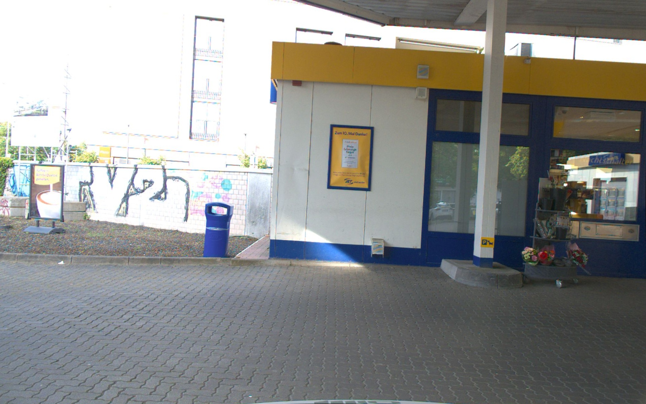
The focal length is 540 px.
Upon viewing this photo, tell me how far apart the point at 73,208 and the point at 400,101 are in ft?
43.3

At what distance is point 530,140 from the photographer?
929 centimetres

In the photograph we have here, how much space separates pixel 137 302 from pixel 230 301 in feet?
3.79

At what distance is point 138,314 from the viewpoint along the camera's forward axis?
6.08 m

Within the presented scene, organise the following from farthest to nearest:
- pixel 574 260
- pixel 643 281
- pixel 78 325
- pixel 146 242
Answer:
pixel 146 242 → pixel 643 281 → pixel 574 260 → pixel 78 325

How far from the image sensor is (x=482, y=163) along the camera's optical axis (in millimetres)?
8716

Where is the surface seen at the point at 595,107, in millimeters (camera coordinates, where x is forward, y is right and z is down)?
(9522, 4674, -1515)

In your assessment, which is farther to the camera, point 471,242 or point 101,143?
point 101,143

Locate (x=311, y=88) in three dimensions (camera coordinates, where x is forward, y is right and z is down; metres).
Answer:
(9.21, -0.29, -1.79)

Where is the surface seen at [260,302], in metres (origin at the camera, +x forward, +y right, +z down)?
(6.67, -0.83, 1.21)

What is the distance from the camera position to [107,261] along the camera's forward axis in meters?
9.30

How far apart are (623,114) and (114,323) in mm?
9700

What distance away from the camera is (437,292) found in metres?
7.43

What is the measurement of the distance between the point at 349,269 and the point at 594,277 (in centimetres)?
407

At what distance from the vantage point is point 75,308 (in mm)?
6369

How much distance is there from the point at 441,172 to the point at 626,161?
3175mm

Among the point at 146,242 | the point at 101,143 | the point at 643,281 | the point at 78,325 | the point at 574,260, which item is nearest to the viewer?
the point at 78,325

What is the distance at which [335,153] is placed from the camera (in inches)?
364

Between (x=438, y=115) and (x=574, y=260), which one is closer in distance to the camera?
(x=574, y=260)

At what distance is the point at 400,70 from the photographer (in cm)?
915

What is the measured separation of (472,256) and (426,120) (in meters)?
2.35

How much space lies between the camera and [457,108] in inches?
366
